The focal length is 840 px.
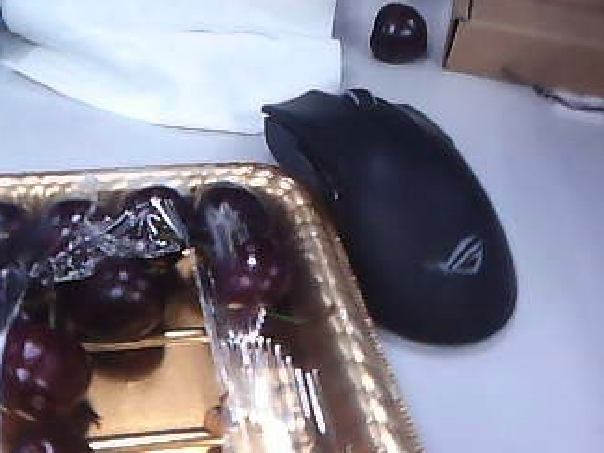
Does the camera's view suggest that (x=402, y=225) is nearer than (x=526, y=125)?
Yes

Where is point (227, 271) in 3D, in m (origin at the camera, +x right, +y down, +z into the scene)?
(-0.023, 0.014, 0.265)

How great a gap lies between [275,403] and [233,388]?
1.3cm

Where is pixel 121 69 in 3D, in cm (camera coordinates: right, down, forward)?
(-8.0, -7.1, 37.1)

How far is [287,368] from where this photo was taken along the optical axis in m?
0.255

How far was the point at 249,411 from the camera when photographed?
0.243 m

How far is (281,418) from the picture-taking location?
0.802 ft

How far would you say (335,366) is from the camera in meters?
0.250

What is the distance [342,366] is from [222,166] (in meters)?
0.097

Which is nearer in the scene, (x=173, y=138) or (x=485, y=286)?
(x=485, y=286)

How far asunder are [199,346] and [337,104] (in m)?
0.114

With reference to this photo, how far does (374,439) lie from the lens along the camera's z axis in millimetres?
230

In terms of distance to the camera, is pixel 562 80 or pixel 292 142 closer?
pixel 292 142

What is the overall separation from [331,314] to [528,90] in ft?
0.710

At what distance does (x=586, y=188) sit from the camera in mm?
371

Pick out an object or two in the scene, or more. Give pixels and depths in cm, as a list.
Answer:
- black mouse (404,218): 29.0 cm

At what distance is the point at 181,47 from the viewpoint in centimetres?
37.4

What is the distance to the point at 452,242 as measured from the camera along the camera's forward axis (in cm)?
28.8
